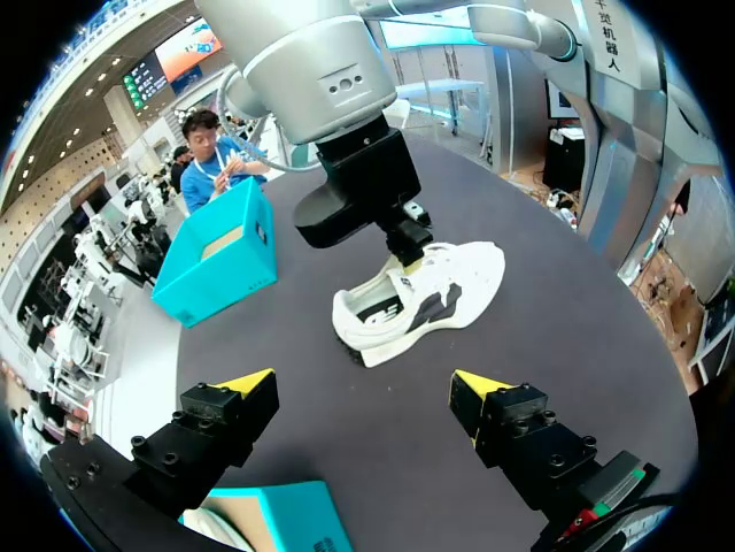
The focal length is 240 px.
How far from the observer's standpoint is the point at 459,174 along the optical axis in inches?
23.88

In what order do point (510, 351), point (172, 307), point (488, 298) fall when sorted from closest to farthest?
point (510, 351)
point (488, 298)
point (172, 307)

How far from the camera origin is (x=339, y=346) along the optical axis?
15.06 inches

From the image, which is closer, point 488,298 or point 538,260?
point 488,298

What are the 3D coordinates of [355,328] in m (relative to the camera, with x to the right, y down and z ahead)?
(-0.012, 0.057, 0.293)

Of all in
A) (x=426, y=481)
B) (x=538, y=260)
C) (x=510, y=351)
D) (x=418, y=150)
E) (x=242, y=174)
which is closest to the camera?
(x=426, y=481)

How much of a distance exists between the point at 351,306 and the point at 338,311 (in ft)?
0.166

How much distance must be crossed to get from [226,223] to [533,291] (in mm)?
880

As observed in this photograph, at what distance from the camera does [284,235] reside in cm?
63.0

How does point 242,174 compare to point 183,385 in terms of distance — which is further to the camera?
point 242,174

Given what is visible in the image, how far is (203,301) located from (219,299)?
0.043m

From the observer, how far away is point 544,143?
158.3 centimetres

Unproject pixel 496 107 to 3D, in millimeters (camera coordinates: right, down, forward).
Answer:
(1032, -1366, 1331)

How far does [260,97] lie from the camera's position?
124 millimetres

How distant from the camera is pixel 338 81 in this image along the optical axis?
110 mm

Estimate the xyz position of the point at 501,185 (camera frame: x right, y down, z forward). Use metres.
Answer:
(0.359, -0.253, 0.534)

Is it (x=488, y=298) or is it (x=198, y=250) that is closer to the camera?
(x=488, y=298)

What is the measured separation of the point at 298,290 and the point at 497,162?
2.099 meters

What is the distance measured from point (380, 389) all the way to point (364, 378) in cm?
3.0

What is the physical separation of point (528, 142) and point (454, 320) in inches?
87.23

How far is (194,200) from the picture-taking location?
1049mm

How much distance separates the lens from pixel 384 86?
0.407 ft

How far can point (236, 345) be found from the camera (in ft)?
1.429
